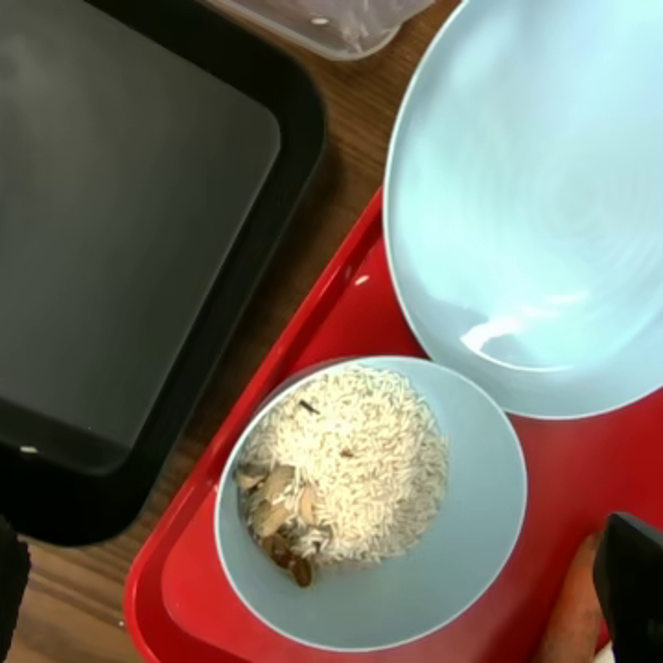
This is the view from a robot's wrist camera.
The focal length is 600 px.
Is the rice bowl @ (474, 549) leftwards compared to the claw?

no

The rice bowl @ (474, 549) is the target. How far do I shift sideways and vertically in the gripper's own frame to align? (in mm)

right by 70 millimetres, down by 118 millimetres

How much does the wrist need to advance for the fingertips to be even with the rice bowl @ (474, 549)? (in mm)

approx. 113 millimetres

